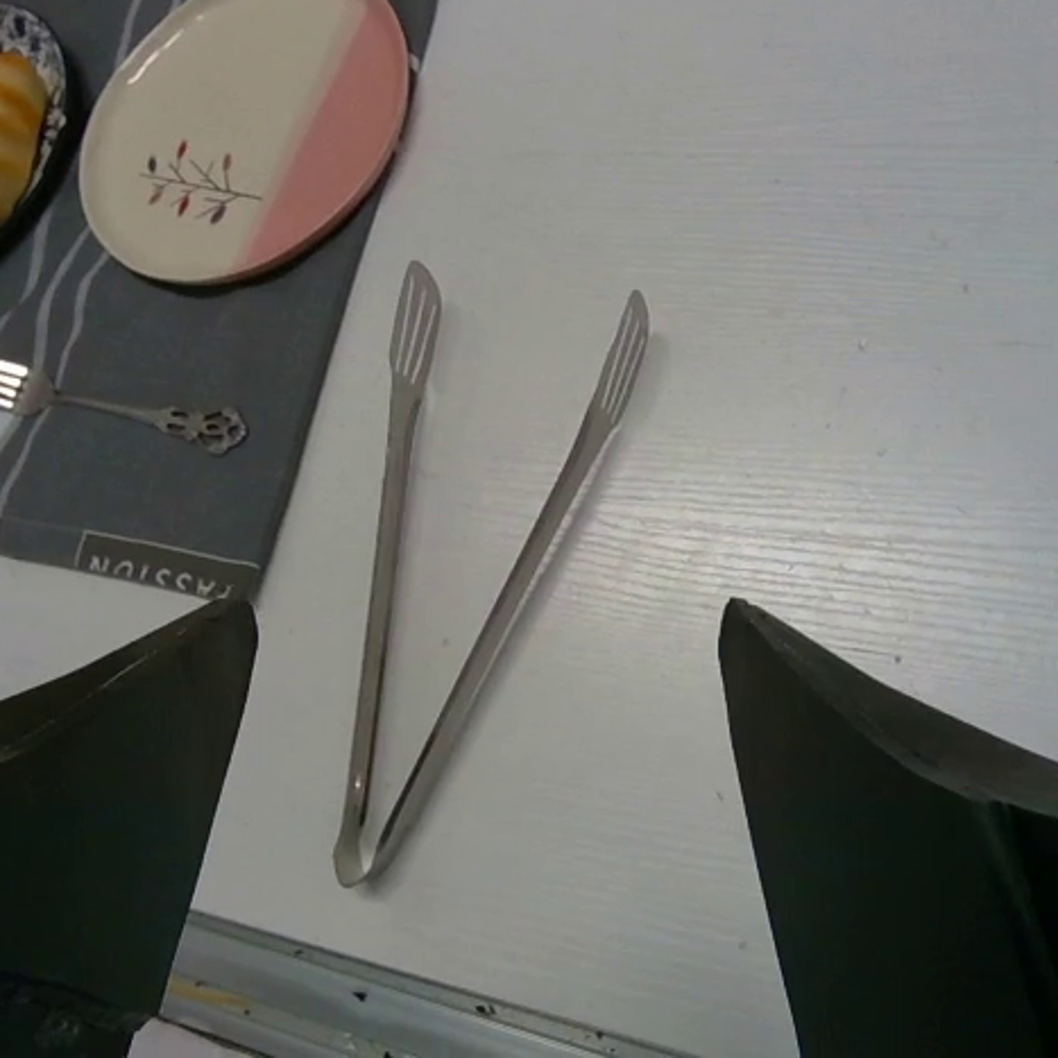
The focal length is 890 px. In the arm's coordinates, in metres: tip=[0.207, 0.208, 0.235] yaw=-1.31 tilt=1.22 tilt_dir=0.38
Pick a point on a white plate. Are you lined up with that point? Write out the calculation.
White plate: at (245, 128)
Spot straight below the gripper: (677, 737)
Offset right in the image ~ -0.224 m
Offset up in the image ~ 0.336 m
Image right, in the arm's axes = (cos(yaw), sin(yaw)) = (cos(-1.31), sin(-1.31)) = (0.258, -0.966)
Image up, in the arm's axes = (-sin(yaw), cos(yaw)) = (0.966, 0.258)
Move = offset right * image right + offset up * image up = -0.224 * (0.258, -0.966) + 0.336 * (0.966, 0.258) = (0.267, 0.303) m
New position = tip + move = (0.207, 0.208) + (0.267, 0.303) = (0.474, 0.511) m
Length of the move = sqrt(0.267**2 + 0.303**2) = 0.404 m
Lined up (within 0.02 m)? 0.404 >= 0.02, so no
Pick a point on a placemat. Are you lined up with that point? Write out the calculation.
Placemat: at (96, 492)
Spot straight below the gripper: (677, 737)
Offset right in the image ~ -0.294 m
Offset up in the image ~ 0.127 m
Image right, in the arm's axes = (cos(yaw), sin(yaw)) = (cos(-1.31), sin(-1.31)) = (0.258, -0.966)
Image up, in the arm's axes = (-sin(yaw), cos(yaw)) = (0.966, 0.258)
Move = offset right * image right + offset up * image up = -0.294 * (0.258, -0.966) + 0.127 * (0.966, 0.258) = (0.047, 0.317) m
New position = tip + move = (0.207, 0.208) + (0.047, 0.317) = (0.254, 0.525) m
Length of the move = sqrt(0.047**2 + 0.317**2) = 0.320 m
Lined up (within 0.02 m)? 0.320 >= 0.02, so no
